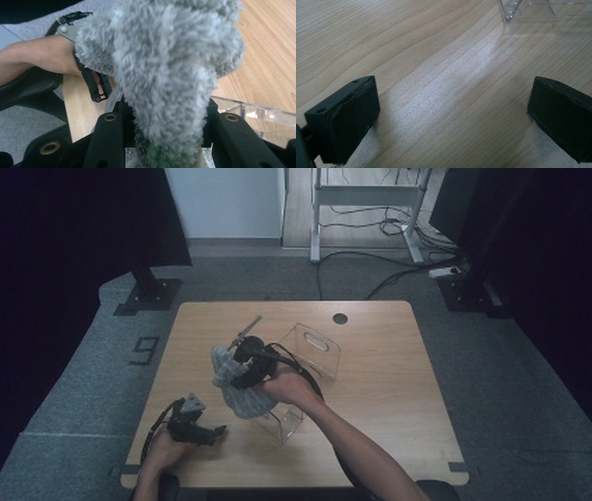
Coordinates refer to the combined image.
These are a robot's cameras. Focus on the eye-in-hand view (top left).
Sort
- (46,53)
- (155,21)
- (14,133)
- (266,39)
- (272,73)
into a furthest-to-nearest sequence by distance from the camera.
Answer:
(14,133) > (266,39) > (272,73) > (46,53) > (155,21)

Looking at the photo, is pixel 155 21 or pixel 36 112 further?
pixel 36 112

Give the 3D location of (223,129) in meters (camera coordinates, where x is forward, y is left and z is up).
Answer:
(0.065, -0.033, -0.020)

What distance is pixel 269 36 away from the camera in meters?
0.29

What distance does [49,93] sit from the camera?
1.214 ft

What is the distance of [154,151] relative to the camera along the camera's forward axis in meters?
0.07

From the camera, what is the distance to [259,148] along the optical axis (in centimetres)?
5.2

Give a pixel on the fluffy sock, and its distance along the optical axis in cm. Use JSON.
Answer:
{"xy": [164, 70], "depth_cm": 6.4}

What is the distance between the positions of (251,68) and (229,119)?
0.26 metres

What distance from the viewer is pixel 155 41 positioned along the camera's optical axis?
62 millimetres

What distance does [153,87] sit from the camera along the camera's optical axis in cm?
6.7

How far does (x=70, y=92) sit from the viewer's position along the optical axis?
0.31 metres

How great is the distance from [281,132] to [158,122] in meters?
0.27

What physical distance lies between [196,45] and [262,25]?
335 millimetres

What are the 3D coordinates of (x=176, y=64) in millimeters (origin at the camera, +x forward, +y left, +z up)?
(63, -12, 8)

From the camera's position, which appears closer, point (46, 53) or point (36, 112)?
point (46, 53)

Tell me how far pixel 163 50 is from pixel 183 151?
0.158 ft

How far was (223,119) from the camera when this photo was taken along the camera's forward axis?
7.1 cm
